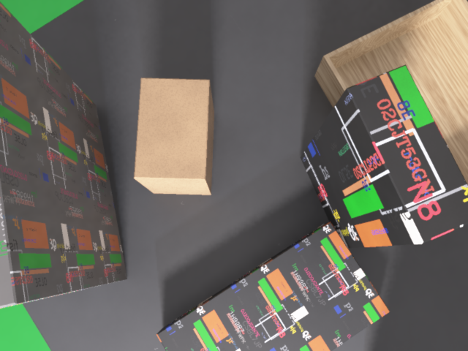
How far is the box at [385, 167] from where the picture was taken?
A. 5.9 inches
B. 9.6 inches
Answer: B. 9.6 inches
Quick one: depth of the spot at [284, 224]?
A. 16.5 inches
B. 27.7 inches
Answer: A. 16.5 inches
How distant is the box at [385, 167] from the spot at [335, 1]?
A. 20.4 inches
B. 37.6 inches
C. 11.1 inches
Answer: C. 11.1 inches
